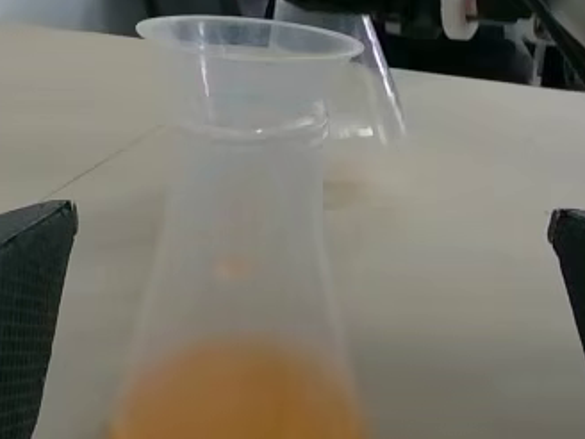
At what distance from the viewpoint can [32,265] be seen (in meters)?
0.083

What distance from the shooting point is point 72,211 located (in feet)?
0.331

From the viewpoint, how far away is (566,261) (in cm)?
10.0

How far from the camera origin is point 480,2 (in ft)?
1.082

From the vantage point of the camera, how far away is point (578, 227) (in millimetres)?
97

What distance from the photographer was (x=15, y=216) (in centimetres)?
8.8

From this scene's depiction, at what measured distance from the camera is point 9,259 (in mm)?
75
